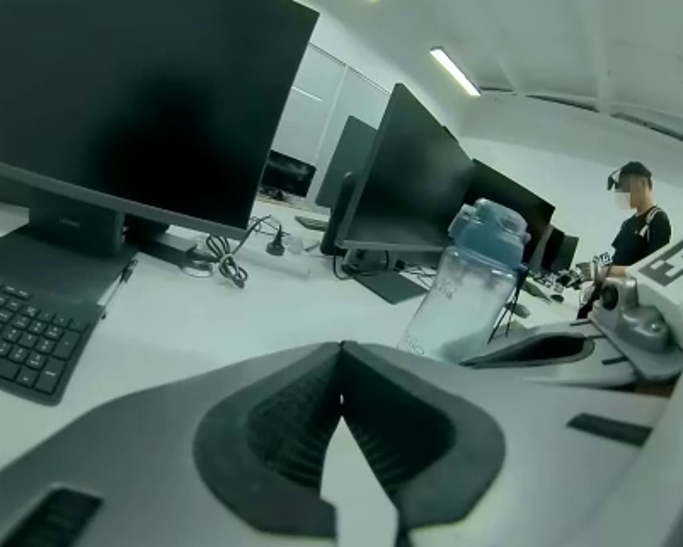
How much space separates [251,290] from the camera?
444mm

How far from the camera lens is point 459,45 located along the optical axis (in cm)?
269.0

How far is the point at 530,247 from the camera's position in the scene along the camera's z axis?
1.075m

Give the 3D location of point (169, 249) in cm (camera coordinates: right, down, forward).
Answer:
(-30.2, -3.2, 40.0)

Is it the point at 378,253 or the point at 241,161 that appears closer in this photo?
the point at 241,161

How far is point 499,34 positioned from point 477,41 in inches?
15.16

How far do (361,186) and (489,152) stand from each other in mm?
4574

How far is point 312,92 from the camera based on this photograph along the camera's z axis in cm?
245.2

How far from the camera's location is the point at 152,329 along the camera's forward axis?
268mm

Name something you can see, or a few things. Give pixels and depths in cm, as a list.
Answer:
- bottle (465,280): 23.1 cm

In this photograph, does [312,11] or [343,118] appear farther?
[343,118]

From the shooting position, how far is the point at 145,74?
18.8 centimetres

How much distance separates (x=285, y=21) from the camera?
0.215m

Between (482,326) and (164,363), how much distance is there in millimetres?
323

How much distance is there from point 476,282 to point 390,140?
31.5 cm

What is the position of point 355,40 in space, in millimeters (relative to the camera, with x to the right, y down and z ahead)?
(192, -2801, 2315)

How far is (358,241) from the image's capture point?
50.2 centimetres

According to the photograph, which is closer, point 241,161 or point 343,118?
point 241,161
